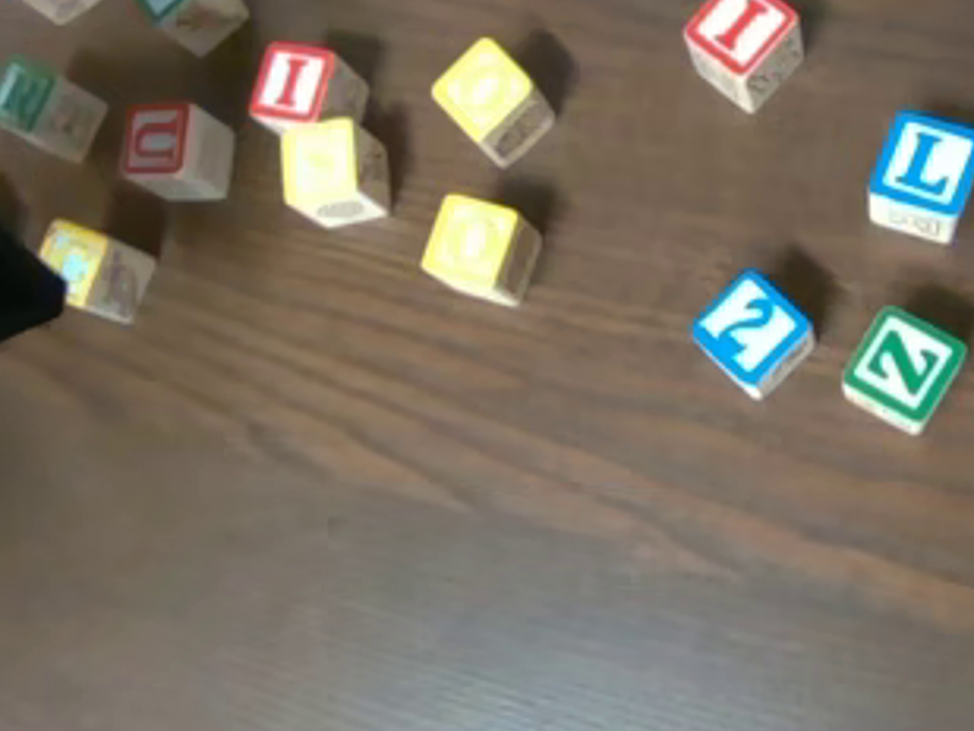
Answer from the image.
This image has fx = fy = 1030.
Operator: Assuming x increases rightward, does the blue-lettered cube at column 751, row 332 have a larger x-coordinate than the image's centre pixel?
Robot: Yes
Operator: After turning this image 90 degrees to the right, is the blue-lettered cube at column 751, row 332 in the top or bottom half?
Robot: Bottom
